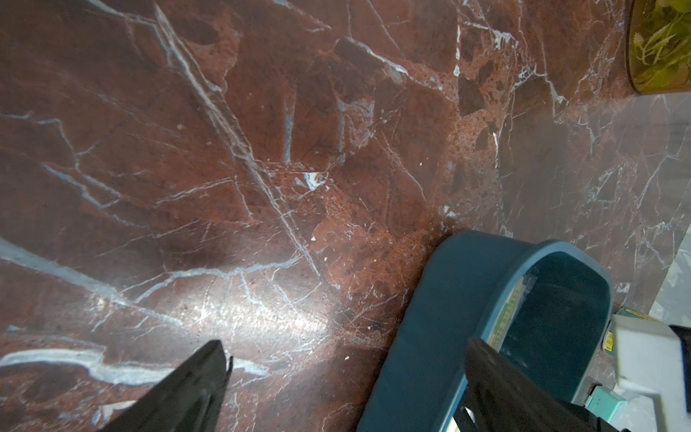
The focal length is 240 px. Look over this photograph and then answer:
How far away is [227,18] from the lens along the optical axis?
10.6 cm

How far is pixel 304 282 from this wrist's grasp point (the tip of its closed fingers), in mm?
60

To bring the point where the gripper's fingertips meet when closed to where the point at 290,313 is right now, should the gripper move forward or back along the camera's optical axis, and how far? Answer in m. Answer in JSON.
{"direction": "forward", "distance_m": 0.054}

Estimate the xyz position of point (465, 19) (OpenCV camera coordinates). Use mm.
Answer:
(79, -118, 156)

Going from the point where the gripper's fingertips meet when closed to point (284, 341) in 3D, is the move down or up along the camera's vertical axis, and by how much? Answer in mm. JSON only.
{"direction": "down", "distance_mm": 24}

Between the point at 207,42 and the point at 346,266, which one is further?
the point at 346,266

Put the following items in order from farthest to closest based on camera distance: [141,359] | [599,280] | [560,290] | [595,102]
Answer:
[595,102] > [560,290] > [599,280] > [141,359]

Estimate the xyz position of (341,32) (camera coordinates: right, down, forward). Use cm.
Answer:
(-0.1, -8.9, 12.7)

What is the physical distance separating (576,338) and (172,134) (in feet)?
1.050

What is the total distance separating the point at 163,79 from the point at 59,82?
3.3 cm

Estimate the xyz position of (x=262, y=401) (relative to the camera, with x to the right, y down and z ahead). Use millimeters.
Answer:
(-52, 112, 154)

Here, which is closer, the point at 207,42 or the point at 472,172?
the point at 207,42

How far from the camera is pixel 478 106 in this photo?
0.177 m

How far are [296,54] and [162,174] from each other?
0.082 meters

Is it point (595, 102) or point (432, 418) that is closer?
point (432, 418)

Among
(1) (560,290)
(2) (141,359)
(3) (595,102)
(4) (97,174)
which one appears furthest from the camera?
(3) (595,102)

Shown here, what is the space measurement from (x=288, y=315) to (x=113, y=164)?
11.1cm

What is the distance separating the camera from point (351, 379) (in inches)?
7.16

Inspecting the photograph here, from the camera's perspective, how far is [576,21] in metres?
0.201

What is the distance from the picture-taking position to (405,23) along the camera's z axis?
140 millimetres

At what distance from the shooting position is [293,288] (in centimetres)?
14.7

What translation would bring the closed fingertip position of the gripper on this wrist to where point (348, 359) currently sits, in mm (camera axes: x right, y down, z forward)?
(4, 48, 81)

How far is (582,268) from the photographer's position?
0.171m

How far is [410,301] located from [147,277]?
16.8 centimetres

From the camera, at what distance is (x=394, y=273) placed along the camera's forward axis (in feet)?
0.582

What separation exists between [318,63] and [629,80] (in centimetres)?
34.8

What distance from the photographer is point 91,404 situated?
115mm
